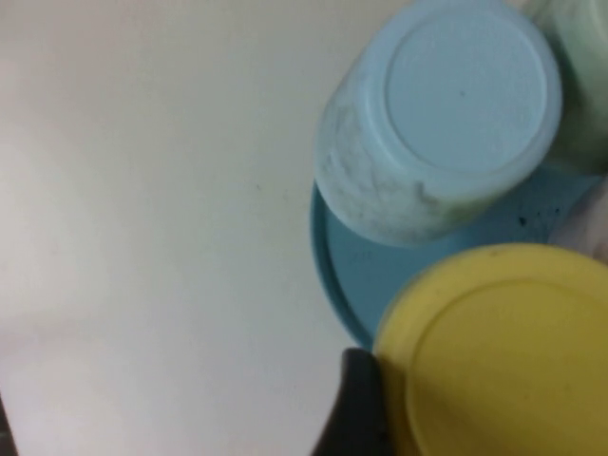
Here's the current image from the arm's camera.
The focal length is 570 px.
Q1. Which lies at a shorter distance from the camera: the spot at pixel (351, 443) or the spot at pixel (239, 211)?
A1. It's the spot at pixel (351, 443).

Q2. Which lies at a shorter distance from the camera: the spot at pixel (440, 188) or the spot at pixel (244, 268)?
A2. It's the spot at pixel (440, 188).

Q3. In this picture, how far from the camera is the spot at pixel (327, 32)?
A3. It's roughly 0.316m from the lens.

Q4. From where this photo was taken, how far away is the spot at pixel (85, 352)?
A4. It's about 0.328m away.

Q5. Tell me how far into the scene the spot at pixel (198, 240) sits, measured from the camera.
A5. The camera is 0.321m from the spot at pixel (198, 240).

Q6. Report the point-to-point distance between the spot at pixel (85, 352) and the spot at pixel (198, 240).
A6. ~0.090m

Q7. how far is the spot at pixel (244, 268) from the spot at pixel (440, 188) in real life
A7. Somewhere around 0.173m.

